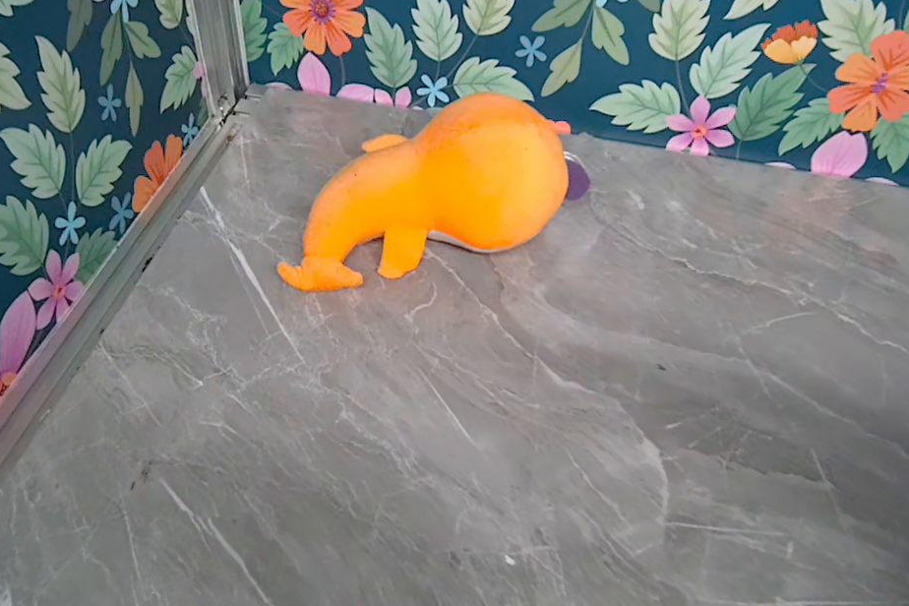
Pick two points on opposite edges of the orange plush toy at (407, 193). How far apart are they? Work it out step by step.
Physical span ~ 18.9 cm
Opposite edges: (309, 220), (564, 152)
Span in the image = sqrt((564 - 309)**2 + (220 - 152)**2) = 264 px
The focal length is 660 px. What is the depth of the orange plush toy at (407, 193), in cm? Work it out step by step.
Depth = focal length * physical span / span in the image = 660 * 18.9 / 264 = 47.2 cm
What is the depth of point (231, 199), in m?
0.562
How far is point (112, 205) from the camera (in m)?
0.585
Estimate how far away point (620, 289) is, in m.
0.489
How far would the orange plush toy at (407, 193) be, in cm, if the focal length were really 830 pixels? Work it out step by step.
Depth = focal length * physical span / span in the image = 830 * 18.9 / 264 = 59.4 cm
